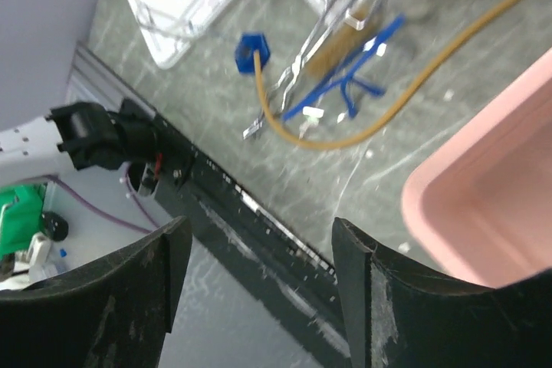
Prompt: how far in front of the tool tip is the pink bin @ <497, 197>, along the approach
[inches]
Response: 4.1

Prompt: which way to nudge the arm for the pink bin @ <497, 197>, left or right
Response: right

